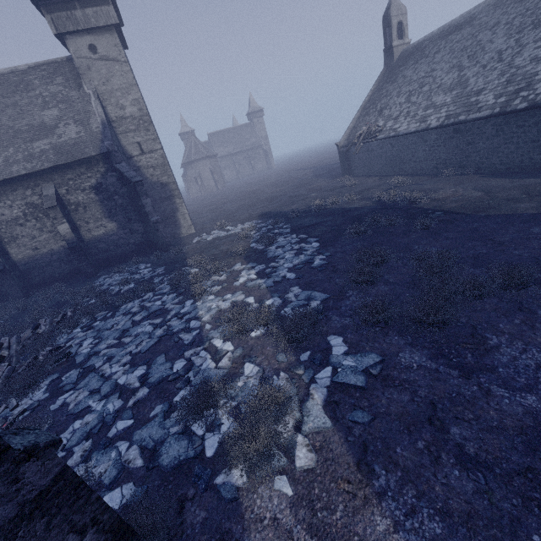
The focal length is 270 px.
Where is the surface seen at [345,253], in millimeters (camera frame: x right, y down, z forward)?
(2833, -656, 10242)

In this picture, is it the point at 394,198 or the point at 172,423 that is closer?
the point at 172,423

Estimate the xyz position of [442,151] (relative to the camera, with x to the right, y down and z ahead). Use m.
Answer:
(10.75, -7.42, 16.91)

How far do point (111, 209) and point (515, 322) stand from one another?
67.5ft

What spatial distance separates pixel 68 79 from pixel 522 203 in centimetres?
2565

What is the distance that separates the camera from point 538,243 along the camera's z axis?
732cm

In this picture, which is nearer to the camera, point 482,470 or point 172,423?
point 482,470

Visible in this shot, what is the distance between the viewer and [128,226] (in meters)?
18.6

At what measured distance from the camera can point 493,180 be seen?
524 inches

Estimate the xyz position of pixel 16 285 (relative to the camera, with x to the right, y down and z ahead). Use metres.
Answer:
(-15.77, 0.92, 16.80)

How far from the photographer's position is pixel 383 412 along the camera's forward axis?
4.26 m

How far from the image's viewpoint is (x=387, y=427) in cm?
405

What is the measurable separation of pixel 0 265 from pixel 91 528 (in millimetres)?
19935

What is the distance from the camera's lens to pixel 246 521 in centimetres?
346

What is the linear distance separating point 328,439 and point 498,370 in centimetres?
297

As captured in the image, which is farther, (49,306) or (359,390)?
(49,306)

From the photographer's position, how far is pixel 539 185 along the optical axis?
1106 centimetres

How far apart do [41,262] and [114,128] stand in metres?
10.3

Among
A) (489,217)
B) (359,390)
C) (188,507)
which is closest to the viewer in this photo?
(188,507)

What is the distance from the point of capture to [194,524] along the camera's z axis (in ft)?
11.8

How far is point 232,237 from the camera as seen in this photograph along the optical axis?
17328 mm

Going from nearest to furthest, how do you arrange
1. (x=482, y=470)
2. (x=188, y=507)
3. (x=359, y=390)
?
(x=482, y=470)
(x=188, y=507)
(x=359, y=390)

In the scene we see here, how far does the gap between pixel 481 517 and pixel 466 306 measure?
4.05 meters
